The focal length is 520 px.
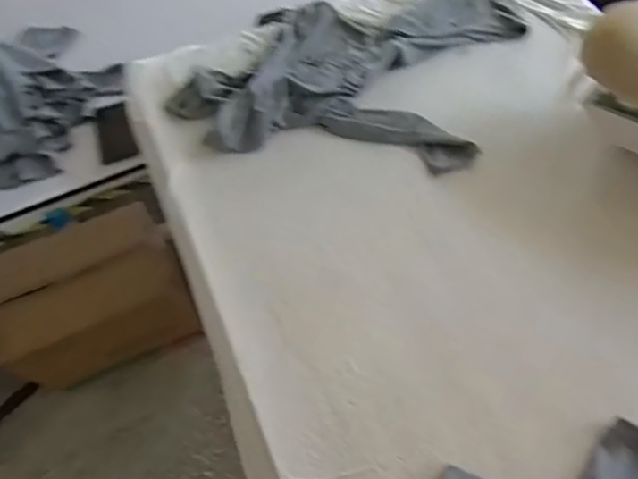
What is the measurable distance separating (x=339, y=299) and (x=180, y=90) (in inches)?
22.03

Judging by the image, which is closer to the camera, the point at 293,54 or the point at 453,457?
the point at 453,457

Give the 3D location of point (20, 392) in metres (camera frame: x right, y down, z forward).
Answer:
(-0.970, 0.516, 1.825)

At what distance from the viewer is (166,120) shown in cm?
103.3

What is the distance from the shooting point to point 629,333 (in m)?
0.65

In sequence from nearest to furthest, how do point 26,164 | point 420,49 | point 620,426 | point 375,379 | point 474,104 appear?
1. point 620,426
2. point 375,379
3. point 474,104
4. point 420,49
5. point 26,164

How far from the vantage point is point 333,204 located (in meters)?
0.82

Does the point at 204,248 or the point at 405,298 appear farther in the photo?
the point at 204,248

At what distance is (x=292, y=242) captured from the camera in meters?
0.77

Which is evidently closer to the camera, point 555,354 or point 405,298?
point 555,354

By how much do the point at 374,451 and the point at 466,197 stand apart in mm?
413

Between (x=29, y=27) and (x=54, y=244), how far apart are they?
61.3 cm

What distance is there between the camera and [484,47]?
39.07 inches

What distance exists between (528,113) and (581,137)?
9.5 cm

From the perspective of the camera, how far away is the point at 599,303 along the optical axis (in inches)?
26.90

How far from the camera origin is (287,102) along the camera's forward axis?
0.92 m

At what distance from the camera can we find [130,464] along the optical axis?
5.398 ft

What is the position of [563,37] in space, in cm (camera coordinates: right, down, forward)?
(47.1, -38.4, 97.3)

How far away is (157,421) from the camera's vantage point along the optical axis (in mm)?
1669

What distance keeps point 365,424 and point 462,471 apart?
0.13 m

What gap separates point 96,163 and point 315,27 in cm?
54.5

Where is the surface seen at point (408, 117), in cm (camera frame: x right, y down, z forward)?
(16.1, -20.7, 90.1)

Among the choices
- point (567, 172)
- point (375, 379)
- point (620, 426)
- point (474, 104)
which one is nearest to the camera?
point (620, 426)
